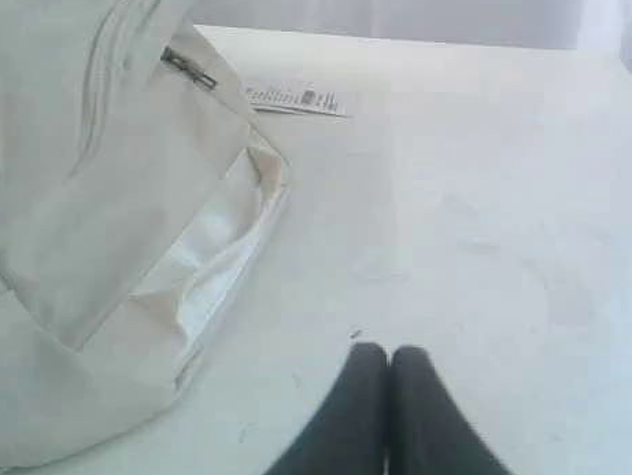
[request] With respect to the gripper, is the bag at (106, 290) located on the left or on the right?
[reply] left
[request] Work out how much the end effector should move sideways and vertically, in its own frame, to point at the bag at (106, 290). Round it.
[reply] 13 cm to the left / 7 cm down
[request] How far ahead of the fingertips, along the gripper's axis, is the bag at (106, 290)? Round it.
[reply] 19 cm
